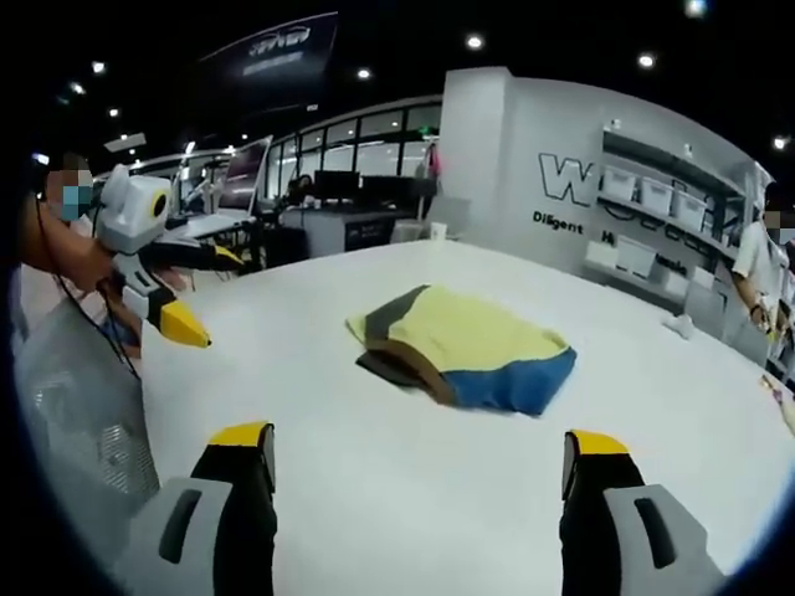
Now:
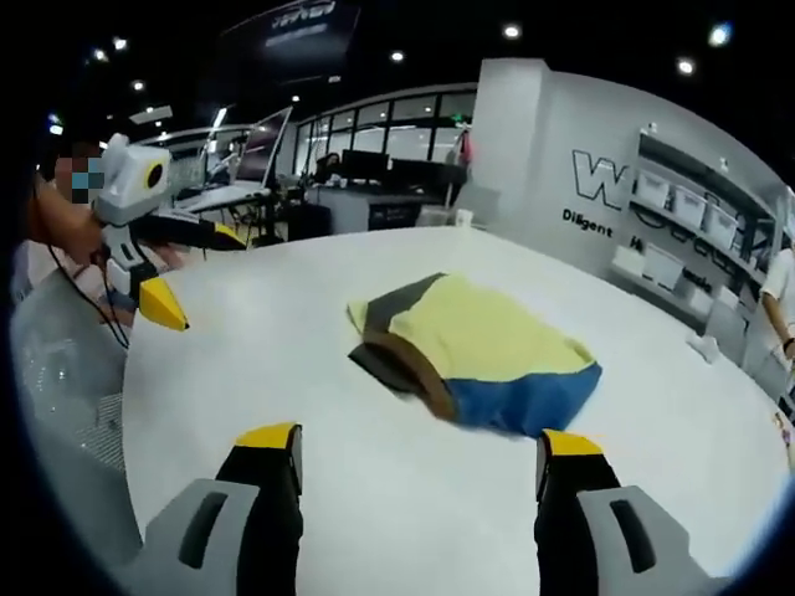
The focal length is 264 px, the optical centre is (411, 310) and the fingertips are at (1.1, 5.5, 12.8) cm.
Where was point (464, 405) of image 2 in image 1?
[460, 391]
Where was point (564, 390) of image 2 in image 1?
[544, 373]
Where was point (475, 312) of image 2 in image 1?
[460, 315]
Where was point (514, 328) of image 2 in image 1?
[495, 326]
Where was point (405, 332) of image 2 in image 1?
[403, 337]
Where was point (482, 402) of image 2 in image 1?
[475, 388]
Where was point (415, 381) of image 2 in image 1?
[417, 377]
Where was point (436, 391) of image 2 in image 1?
[436, 383]
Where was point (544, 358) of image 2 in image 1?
[524, 348]
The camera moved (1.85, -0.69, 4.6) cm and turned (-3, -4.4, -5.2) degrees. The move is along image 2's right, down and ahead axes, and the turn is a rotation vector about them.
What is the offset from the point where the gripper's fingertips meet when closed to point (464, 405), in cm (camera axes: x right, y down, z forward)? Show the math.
Same point in image 1: (460, 391)
Lens distortion: small
Without the rotation = (460, 391) rotated by (3, 4.4, 5.2) degrees = (473, 382)
Disparity in y = 382 - 405 = -23 px
Pixels from centre = 382 - 310 = 72 px
Depth = (focal length · move down - pixels from centre · move ahead) / disparity = (264 · (-0.69) - 72 · 4.6) / (-23) = (-182.16 - 331.2) / (-23) = -513.36 / (-23) = 22.3 cm
Right of the camera ≈ 4.7 cm
Down from the camera ≈ 8.5 cm
Offset = (right, down, depth) - fingertips = (4.7, 8.5, 22.3) - (1.1, 5.5, 12.8) = (3.6, 3.0, 9.5) cm
Would the fingertips close on that exact spot? no
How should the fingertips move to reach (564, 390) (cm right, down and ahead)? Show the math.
Same point in image 1: (544, 373)
Lens distortion: too large to triangulate
Depth by eye ≈ 23.7 cm
Right of the camera ≈ 16.2 cm
Down from the camera ≈ 8.5 cm
Offset = (right, down, depth) - fingertips = (16.2, 8.5, 23.7) - (1.1, 5.5, 12.8) = (15.1, 3.0, 10.9) cm
Would the fingertips close on that exact spot? no
